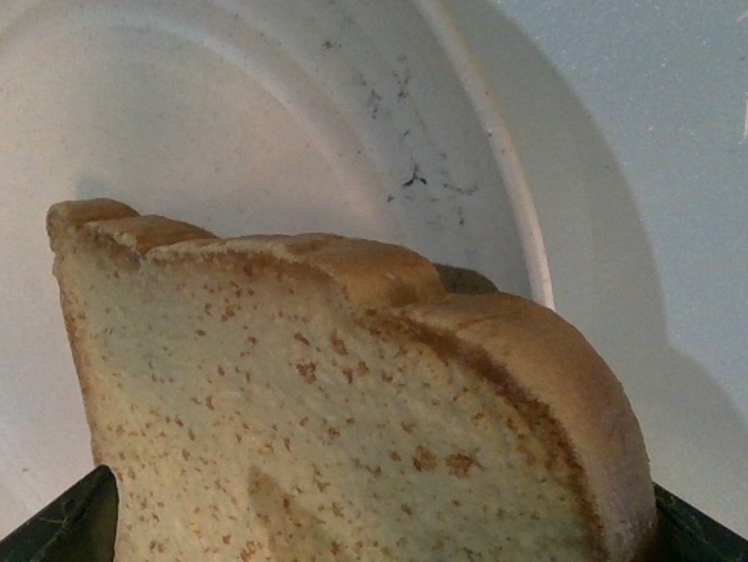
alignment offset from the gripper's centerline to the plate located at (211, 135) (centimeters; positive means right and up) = (-3.3, 4.3)
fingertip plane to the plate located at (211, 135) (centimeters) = 7.5
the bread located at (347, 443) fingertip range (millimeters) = 8
